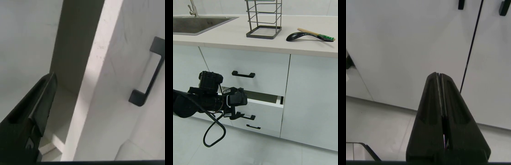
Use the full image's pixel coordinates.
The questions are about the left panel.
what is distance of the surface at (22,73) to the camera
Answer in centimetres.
Depth: 15.5 centimetres.
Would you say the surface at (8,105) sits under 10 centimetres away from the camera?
No.
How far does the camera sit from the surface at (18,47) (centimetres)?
The surface at (18,47) sits about 14.1 centimetres away.
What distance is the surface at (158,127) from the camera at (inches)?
Close to 10.7 inches.
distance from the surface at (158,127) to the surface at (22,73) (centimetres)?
~25.1 centimetres
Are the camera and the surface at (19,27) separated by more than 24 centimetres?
No.
